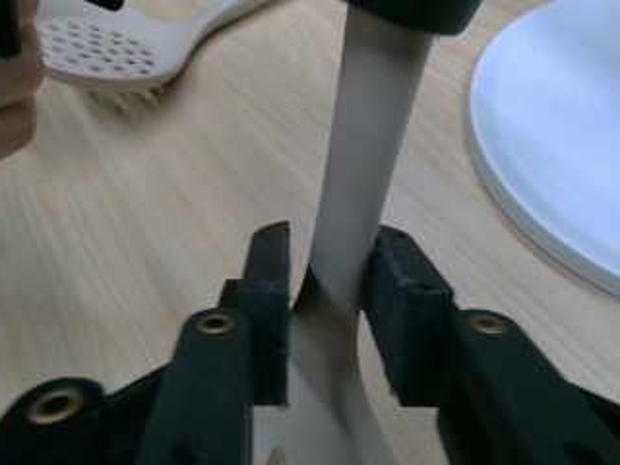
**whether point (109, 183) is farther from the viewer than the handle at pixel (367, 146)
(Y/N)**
Y

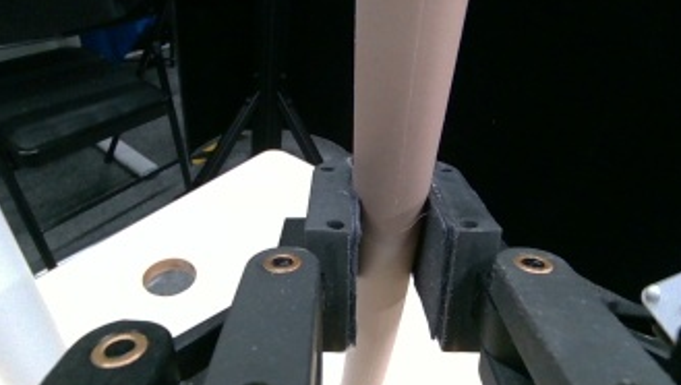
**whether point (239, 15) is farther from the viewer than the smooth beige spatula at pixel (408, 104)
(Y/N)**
Y

